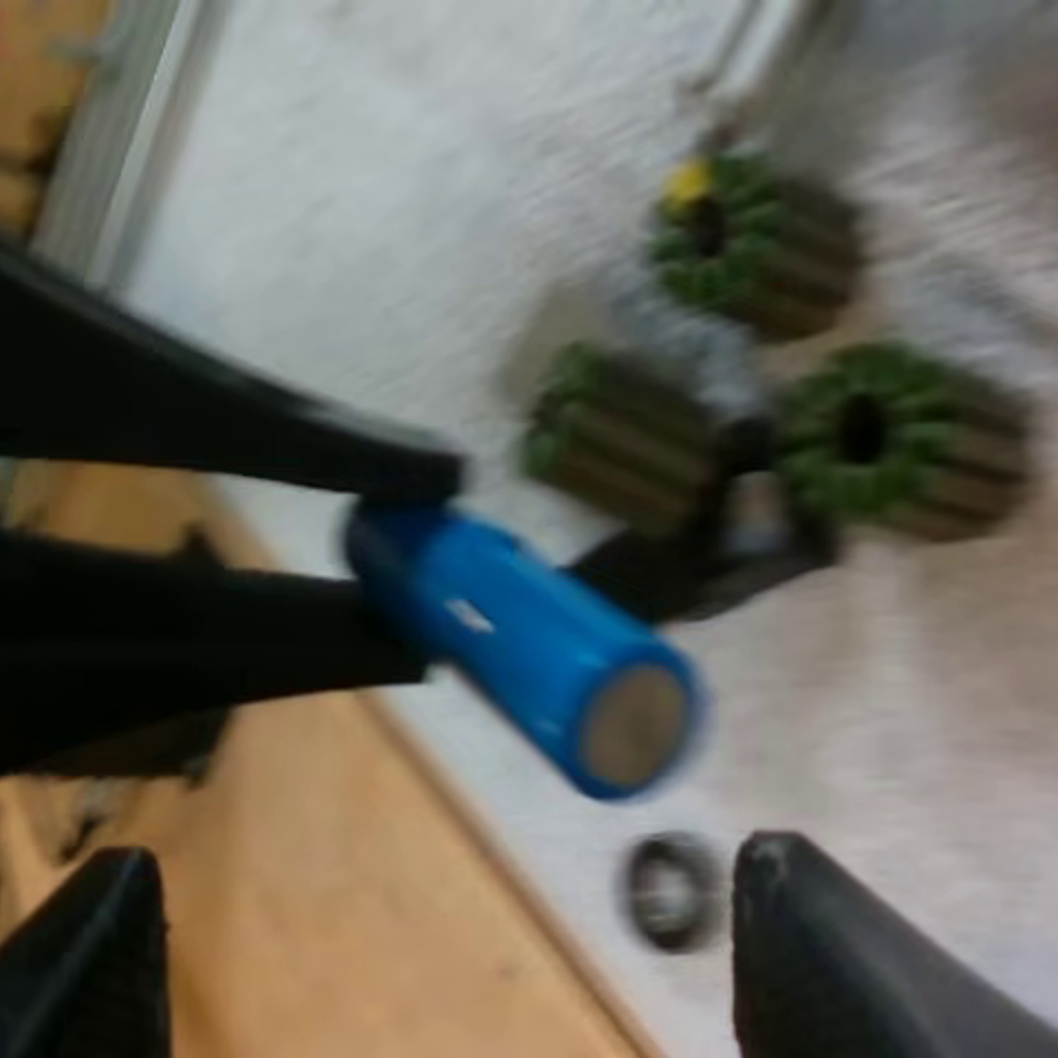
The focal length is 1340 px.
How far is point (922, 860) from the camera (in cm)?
31.3
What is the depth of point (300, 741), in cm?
51.5
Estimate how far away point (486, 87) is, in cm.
46.1
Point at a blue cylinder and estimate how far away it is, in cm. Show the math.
Location: (598, 693)
Endpoints: (475, 683), (568, 577)
Size in the image = sqrt((568 - 475)^2 + (683 - 577)^2) = 141 px
Real size ≈ 1.6 cm
Depth = focal length * real size / size in the image = 1340 * 1.6 / 141 = 15.2 cm
